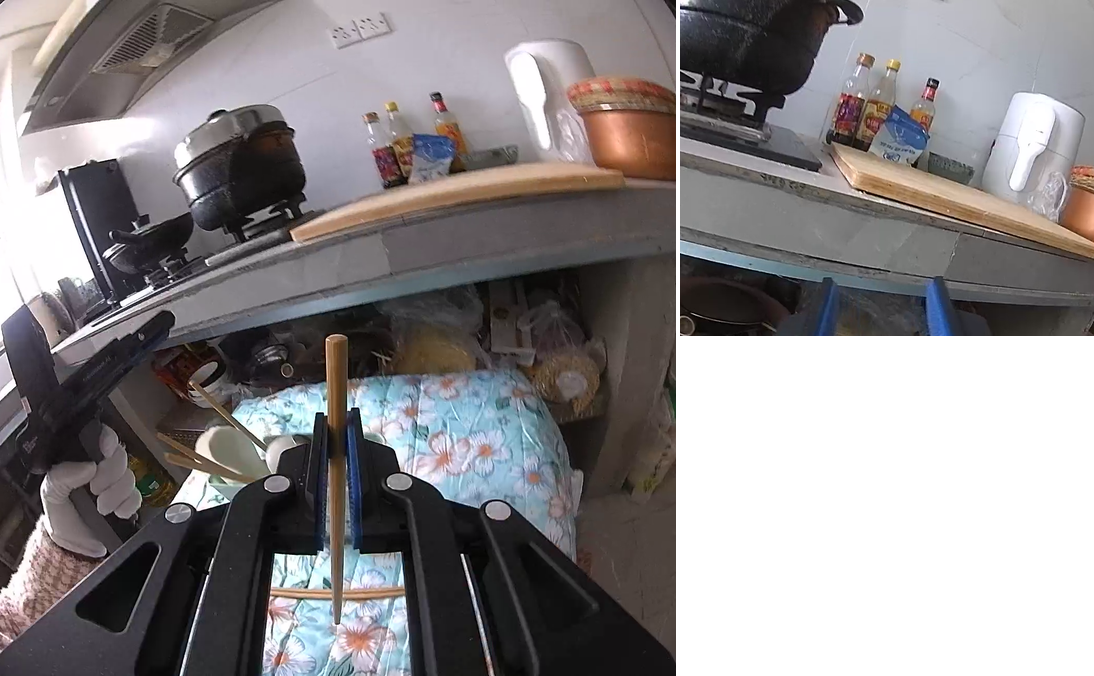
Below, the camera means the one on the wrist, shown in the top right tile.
(1) Under 120 centimetres from the camera, the white kettle at pixel (1035, 147)? Return a boolean.
Solution: True
(2) Need depth of the concrete counter at pixel (824, 204) from the camera.
Solution: Estimated at 31.2 centimetres.
(3) Pixel (1034, 217) to the white kettle at pixel (1035, 147), how far?
Solution: Just about 28.4 centimetres.
(4) depth check: pixel (926, 83) vs pixel (1036, 221), which is farther
Solution: Pixel (926, 83) is further away.
(5) Camera distance of pixel (1018, 213)?
Solution: Around 50.6 centimetres.
(6) Depth to pixel (1034, 217), please.
Solution: Pixel (1034, 217) sits about 54.1 centimetres away.
(7) Is the black pot at pixel (746, 22) at a shallower depth than pixel (824, 194)? Return a boolean.
Solution: False
(8) Find the depth of pixel (771, 70).
Solution: Somewhere near 43.0 centimetres.
